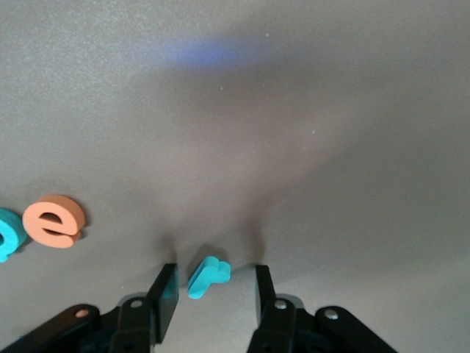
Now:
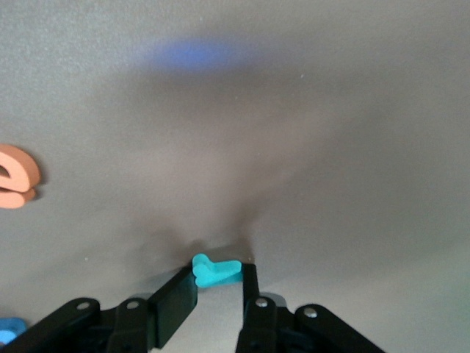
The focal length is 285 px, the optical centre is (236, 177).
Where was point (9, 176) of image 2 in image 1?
[61, 222]
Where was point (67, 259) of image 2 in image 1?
[107, 287]
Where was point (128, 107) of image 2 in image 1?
[158, 160]
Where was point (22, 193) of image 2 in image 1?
[71, 236]
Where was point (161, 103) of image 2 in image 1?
[186, 155]
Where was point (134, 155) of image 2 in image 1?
[164, 200]
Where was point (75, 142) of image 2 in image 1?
[113, 190]
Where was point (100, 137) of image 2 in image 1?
[134, 185]
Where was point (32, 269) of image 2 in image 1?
[79, 295]
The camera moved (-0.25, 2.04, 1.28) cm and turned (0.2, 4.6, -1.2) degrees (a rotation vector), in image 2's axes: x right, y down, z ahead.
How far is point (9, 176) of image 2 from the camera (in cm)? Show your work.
In image 1: (61, 222)
Lens distortion: small
Without the rotation = (61, 222) rotated by (-0.2, -4.6, 1.2) degrees = (27, 221)
Disparity in y = 221 - 176 = 45 px
Pixels from centre = 221 - 177 = 44 px
Depth = (focal length * move down - pixels from centre * move ahead) / disparity = (285 * 2.04 - 44 * 1.28) / 45 = (581.4 - 56.32) / 45 = 525.08 / 45 = 11.7 cm
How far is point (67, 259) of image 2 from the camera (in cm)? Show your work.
In image 1: (107, 287)
Lens distortion: small
Without the rotation = (107, 287) rotated by (-0.2, -4.6, 1.2) degrees = (76, 290)
Disparity in y = 290 - 259 = 31 px
Pixels from centre = 290 - 177 = 113 px
Depth = (focal length * move down - pixels from centre * move ahead) / disparity = (285 * 2.04 - 113 * 1.28) / 31 = (581.4 - 144.64) / 31 = 436.76 / 31 = 14.1 cm
